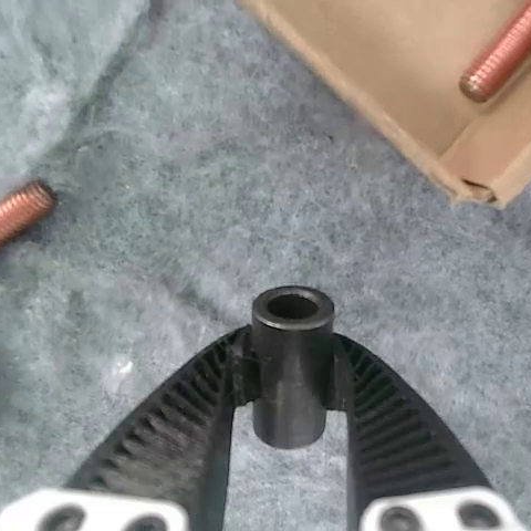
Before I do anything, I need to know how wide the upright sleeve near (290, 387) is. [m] About 0.027 meters across.
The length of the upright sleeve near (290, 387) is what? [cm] About 3.9 centimeters, I think.
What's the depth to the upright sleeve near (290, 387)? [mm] 114 millimeters, roughly.
